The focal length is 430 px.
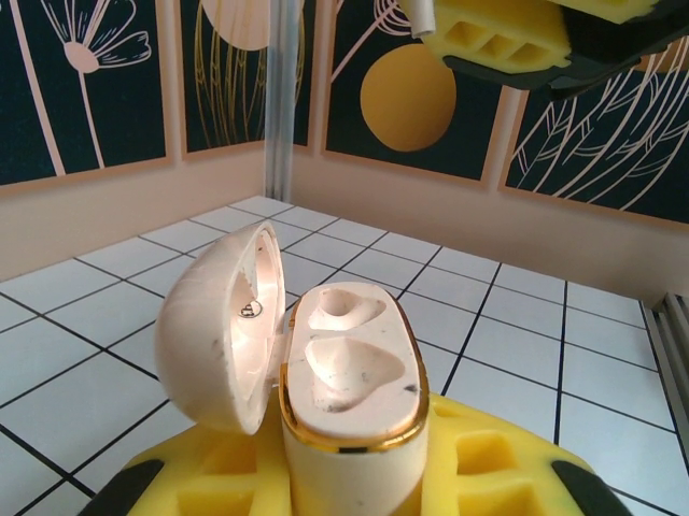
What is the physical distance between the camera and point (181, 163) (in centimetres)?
68.8

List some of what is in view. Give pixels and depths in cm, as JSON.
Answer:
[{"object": "case", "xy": [350, 371], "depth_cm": 7.2}]

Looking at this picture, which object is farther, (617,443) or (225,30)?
(225,30)

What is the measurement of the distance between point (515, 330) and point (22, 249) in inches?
23.63

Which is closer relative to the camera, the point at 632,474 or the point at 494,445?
the point at 494,445

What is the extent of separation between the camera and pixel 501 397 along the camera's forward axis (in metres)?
0.40

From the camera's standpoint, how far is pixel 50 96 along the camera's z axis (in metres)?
0.49

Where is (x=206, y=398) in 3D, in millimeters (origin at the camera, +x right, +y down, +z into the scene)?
(-19, 20, 61)

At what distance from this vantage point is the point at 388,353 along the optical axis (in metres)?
0.07

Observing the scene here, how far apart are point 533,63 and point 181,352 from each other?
5.47 inches

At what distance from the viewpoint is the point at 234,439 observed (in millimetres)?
70

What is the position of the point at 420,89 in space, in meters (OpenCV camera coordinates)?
(0.135, -0.296, 0.735)

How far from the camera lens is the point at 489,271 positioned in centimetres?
66.4

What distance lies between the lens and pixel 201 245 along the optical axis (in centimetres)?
63.9

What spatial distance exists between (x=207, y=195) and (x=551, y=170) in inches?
23.03

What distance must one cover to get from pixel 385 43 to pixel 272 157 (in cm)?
31.2

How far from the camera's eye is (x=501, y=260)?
760 mm
